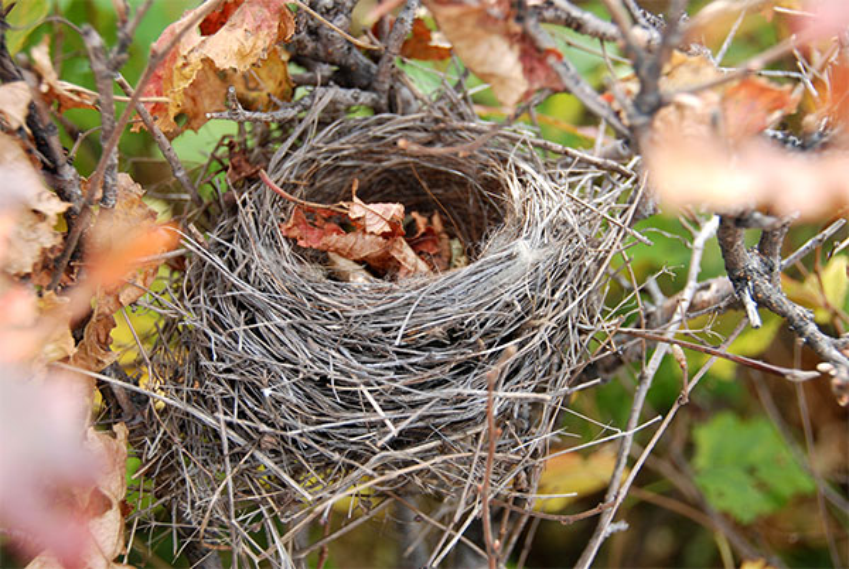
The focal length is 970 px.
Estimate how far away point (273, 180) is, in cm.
33.1
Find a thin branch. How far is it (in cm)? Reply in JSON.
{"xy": [163, 145], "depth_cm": 29.5}
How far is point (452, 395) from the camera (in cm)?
28.2
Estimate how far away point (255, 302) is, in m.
0.30
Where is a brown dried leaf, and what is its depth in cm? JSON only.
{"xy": [119, 268], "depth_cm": 26.0}
